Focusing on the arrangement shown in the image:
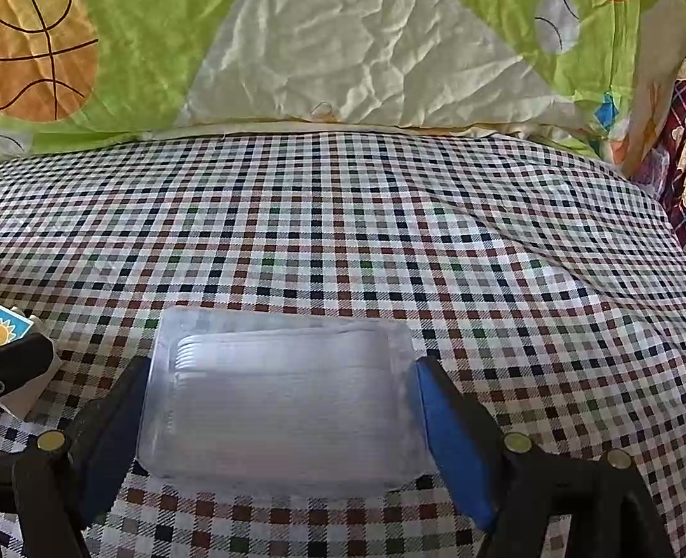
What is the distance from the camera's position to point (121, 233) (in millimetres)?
221

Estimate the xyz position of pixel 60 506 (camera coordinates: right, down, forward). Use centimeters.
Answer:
(-4.8, 4.3, 4.8)

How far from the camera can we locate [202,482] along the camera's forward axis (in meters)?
0.09

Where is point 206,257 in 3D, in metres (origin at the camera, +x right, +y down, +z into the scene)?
(-0.077, -0.012, 0.212)

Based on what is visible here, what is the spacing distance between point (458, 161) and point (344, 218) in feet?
0.43

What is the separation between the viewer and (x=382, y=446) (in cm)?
10.1

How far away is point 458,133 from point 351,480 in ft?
1.08

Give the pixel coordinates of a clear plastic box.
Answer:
(284, 401)

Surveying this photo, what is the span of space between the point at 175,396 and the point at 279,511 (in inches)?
2.38

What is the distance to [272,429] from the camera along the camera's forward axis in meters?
0.10

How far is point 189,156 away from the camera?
0.965ft

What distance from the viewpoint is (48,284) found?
183 mm

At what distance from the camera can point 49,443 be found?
0.199 feet

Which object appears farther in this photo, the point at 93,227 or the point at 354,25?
the point at 354,25

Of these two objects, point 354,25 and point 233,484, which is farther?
point 354,25

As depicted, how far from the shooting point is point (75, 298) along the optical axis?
0.589ft

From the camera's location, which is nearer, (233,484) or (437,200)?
(233,484)

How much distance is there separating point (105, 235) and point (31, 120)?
0.16 metres
